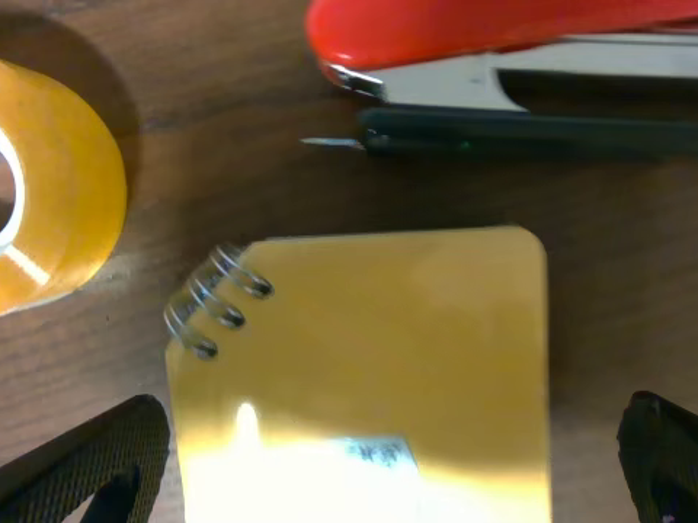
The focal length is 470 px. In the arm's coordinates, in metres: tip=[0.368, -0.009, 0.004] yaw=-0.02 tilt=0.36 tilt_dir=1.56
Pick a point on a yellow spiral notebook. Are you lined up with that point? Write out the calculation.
Yellow spiral notebook: at (356, 353)
Spot straight below the gripper: (385, 425)
Offset right in the picture ~ -0.006 m
Offset up in the picture ~ 0.015 m
Picture right, in the arm's axes = (cos(yaw), sin(yaw)) = (cos(-0.02), sin(-0.02)) = (1.000, -0.020)
Picture up, in the arm's axes = (-sin(yaw), cos(yaw)) = (0.020, 1.000)
Move = offset right * picture right + offset up * picture up = -0.006 * (1.000, -0.020) + 0.015 * (0.020, 1.000) = (-0.006, 0.015) m
Goal = tip + move = (0.368, -0.009) + (-0.006, 0.015) = (0.362, 0.006) m
Length of the move = sqrt((-0.006)**2 + 0.015**2) = 0.016 m
Lined up (within 0.02 m)? 0.016 < 0.02, so yes
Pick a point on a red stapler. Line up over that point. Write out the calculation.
Red stapler: at (418, 53)
Spot straight below the gripper: (385, 425)
Offset right in the picture ~ 0.006 m
Offset up in the picture ~ 0.072 m
Picture right, in the arm's axes = (cos(yaw), sin(yaw)) = (cos(-0.02), sin(-0.02)) = (1.000, -0.020)
Picture up, in the arm's axes = (-sin(yaw), cos(yaw)) = (0.020, 1.000)
Move = offset right * picture right + offset up * picture up = 0.006 * (1.000, -0.020) + 0.072 * (0.020, 1.000) = (0.007, 0.072) m
Goal = tip + move = (0.368, -0.009) + (0.007, 0.072) = (0.375, 0.063) m
Length of the move = sqrt(0.007**2 + 0.072**2) = 0.072 m
Lined up already (within 0.02 m)? 0.072 >= 0.02, so no
